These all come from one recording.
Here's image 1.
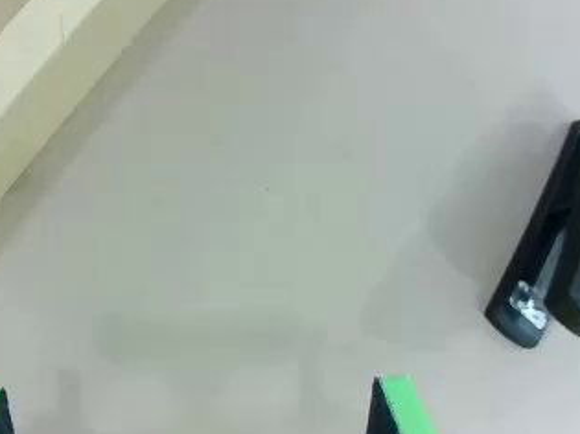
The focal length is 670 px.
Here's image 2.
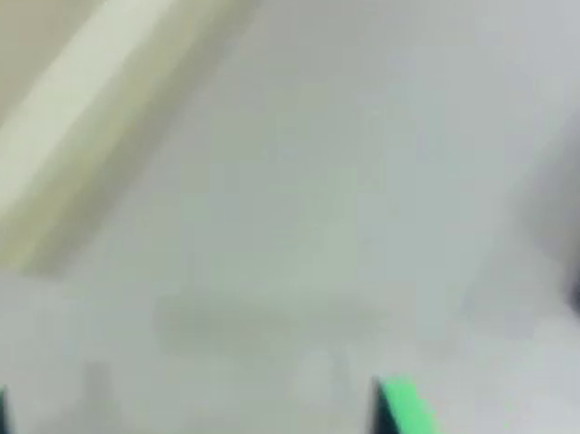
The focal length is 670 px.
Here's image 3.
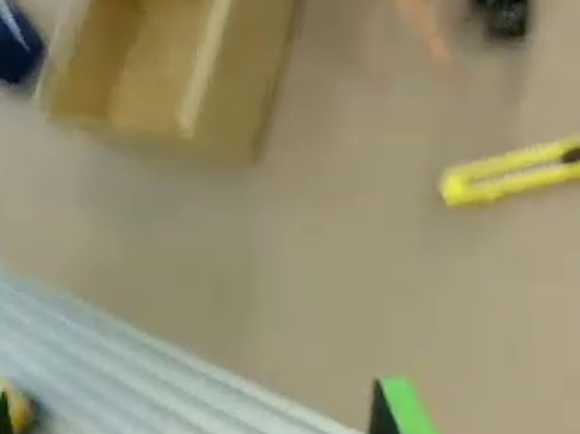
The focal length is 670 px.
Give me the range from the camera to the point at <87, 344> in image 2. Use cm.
25.0 cm or so.
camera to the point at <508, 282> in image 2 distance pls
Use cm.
Around 29.1 cm.
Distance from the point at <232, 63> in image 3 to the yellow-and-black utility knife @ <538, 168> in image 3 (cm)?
Best guess: 27.1 cm.
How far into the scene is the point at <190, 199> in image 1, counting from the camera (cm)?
Close to 26.8 cm.
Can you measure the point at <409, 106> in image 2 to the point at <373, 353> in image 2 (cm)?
Roughly 10.8 cm in a straight line.
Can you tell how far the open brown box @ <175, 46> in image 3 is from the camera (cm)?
Somewhere near 70.6 cm.
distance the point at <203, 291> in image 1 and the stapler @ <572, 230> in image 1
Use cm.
Roughly 16.3 cm in a straight line.
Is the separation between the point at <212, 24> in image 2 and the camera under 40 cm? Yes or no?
Yes
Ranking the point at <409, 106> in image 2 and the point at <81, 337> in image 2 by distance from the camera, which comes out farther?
My answer is the point at <409, 106> in image 2.
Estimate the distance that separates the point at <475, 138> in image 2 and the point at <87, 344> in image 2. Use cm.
My estimate is 19.0 cm.
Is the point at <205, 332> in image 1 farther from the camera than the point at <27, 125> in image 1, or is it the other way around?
The point at <205, 332> in image 1 sits farther back.
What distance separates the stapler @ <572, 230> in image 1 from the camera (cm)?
About 28.1 cm.
